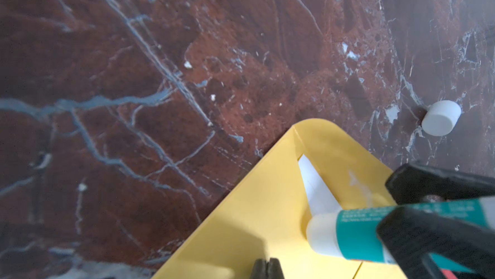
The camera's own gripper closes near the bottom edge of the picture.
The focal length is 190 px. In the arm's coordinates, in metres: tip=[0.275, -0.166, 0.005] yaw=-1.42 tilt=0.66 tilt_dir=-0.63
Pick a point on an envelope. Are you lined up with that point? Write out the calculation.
Envelope: pixel (246, 227)
Going straight down, the gripper lands at: (261, 263)
Error right in the picture ≈ -0.010 m
Error up in the picture ≈ 0.021 m
Picture right, in the arm's axes = (cos(yaw), sin(yaw)) = (cos(-1.42), sin(-1.42)) = (0.150, -0.989)
Picture up, in the arm's axes = (-sin(yaw), cos(yaw)) = (0.989, 0.150)
Move = error right · picture right + error up · picture up = -0.010 · (0.150, -0.989) + 0.021 · (0.989, 0.150) = (0.019, 0.013) m
Target = tip + move = (0.275, -0.166) + (0.019, 0.013) = (0.294, -0.153) m
Length of the move = √(0.019² + 0.013²) = 0.023 m
Lined up (within 0.02 m)? 0.023 ≥ 0.02, so no
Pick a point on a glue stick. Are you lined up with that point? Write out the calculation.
Glue stick: pixel (347, 236)
Going straight down, the gripper lands at: (261, 263)
Error right in the picture ≈ 0.030 m
Error up in the picture ≈ 0.019 m
Picture right, in the arm's axes = (cos(yaw), sin(yaw)) = (cos(-1.42), sin(-1.42)) = (0.150, -0.989)
Picture up, in the arm's axes = (-sin(yaw), cos(yaw)) = (0.989, 0.150)
Move = error right · picture right + error up · picture up = 0.030 · (0.150, -0.989) + 0.019 · (0.989, 0.150) = (0.023, -0.027) m
Target = tip + move = (0.275, -0.166) + (0.023, -0.027) = (0.298, -0.193) m
Length of the move = √(0.023² + (-0.027)²) = 0.035 m
Lined up (within 0.02 m)? 0.035 ≥ 0.02, so no
